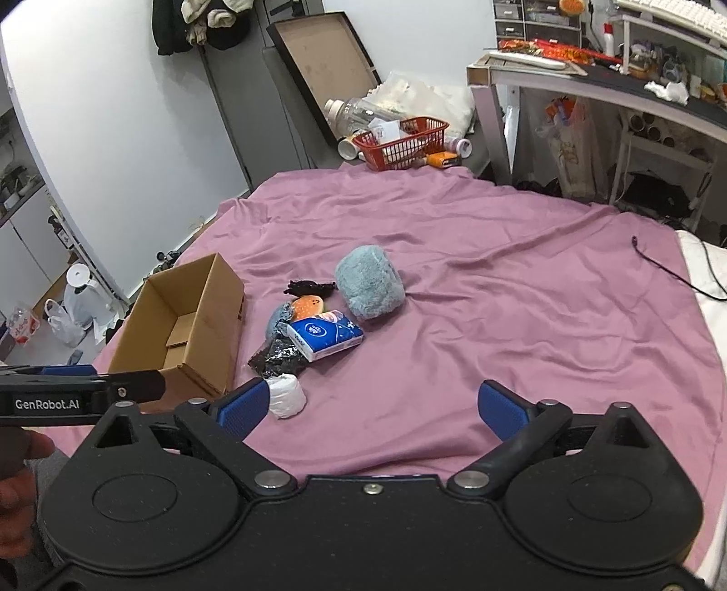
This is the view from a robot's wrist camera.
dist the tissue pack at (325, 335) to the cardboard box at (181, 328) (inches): 11.6
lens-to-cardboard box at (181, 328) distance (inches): 19.4
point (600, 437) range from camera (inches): 2.5
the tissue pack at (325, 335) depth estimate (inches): 14.1
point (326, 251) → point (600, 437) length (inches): 19.1
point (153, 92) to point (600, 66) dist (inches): 66.0
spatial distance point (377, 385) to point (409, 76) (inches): 40.5
